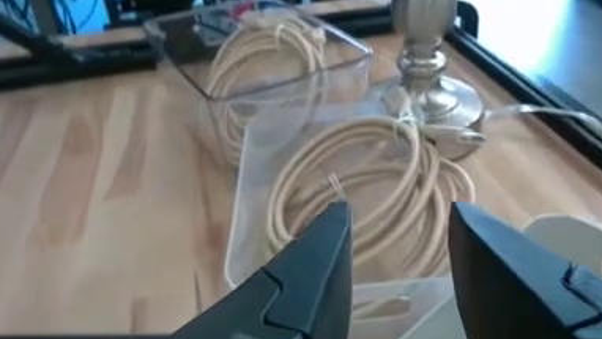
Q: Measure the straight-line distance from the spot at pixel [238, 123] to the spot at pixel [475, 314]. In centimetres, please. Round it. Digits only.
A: 36
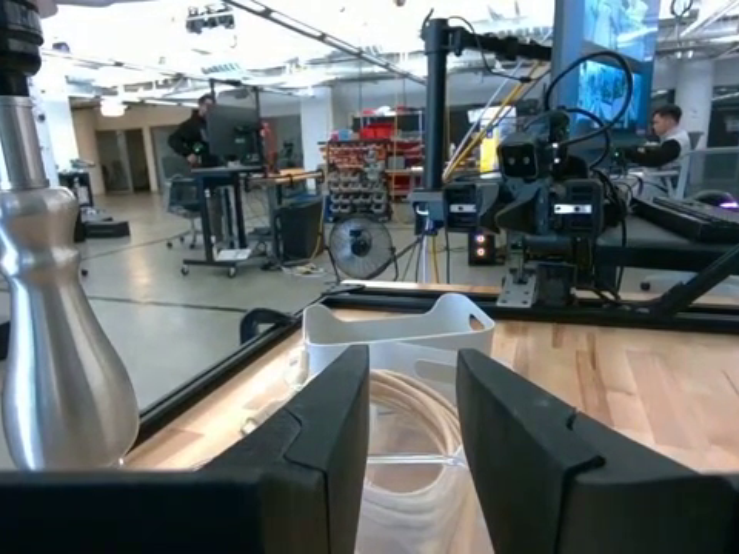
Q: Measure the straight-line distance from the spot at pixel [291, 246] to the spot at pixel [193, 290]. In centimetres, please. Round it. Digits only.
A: 102
